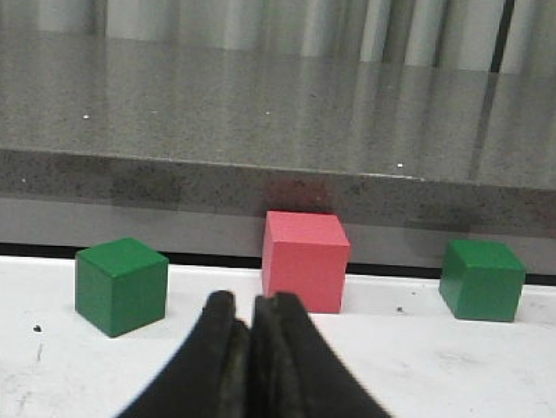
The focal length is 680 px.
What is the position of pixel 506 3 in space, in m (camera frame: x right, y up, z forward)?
(0.395, 0.355, 1.183)

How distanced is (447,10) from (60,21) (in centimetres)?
66.7

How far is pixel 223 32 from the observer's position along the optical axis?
1.146m

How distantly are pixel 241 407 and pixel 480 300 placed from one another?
1.623 ft

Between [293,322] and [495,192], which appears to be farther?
[495,192]

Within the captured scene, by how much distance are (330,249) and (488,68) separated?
82.0 centimetres

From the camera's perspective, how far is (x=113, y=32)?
3.792 ft

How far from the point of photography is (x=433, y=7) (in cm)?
117.0

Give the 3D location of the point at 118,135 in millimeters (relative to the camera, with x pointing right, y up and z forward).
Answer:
(-143, 66, 606)

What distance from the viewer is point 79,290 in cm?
49.4

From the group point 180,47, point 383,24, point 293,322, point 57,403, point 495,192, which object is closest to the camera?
point 293,322

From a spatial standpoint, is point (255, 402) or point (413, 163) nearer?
point (255, 402)

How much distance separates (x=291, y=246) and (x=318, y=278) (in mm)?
35

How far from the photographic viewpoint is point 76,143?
572 mm

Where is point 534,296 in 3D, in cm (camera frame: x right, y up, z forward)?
(22.6, -7.7, 61.2)

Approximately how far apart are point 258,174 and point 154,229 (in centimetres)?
10.4

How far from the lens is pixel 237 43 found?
45.29 inches

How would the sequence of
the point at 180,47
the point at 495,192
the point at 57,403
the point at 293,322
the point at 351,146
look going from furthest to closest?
the point at 180,47 > the point at 351,146 > the point at 495,192 > the point at 57,403 > the point at 293,322

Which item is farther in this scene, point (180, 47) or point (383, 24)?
point (383, 24)

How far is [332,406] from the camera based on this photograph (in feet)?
0.273

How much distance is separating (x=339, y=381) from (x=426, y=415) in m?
0.372

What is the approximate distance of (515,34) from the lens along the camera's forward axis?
119.5cm

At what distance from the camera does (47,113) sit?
25.51 inches
